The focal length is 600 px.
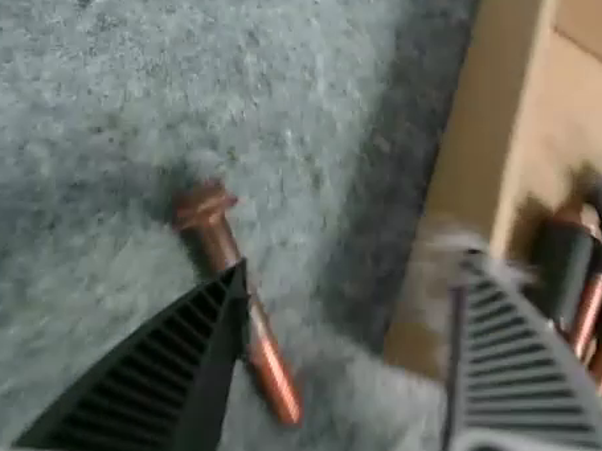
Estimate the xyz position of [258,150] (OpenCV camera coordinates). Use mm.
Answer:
(-13, -24, 185)

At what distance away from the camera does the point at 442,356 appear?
0.535 feet

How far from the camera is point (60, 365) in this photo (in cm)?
15.6

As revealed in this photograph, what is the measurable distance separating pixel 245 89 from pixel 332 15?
0.143ft

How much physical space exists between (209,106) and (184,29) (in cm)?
2.5

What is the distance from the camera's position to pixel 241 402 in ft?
0.57

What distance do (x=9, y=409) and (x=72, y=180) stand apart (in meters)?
0.06

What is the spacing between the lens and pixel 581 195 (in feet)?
0.77

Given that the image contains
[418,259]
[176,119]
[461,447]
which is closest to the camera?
[461,447]

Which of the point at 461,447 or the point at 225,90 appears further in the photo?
the point at 225,90

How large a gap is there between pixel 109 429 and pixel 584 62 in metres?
0.23

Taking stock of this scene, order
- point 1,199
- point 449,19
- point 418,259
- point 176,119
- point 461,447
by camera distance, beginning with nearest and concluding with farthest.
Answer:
point 461,447 → point 1,199 → point 176,119 → point 418,259 → point 449,19

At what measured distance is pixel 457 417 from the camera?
0.08m

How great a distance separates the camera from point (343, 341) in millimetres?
189

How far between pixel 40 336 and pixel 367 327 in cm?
9.6

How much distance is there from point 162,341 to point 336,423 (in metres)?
0.09

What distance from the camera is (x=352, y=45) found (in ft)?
0.67

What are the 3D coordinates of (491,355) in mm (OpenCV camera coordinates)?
(29, 19, 93)

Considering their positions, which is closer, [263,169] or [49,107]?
[49,107]

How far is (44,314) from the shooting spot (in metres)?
0.15

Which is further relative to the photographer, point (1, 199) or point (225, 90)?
point (225, 90)

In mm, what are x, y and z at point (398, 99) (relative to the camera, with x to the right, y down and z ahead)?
(34, -44, 208)

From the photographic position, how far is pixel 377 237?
19.8 cm
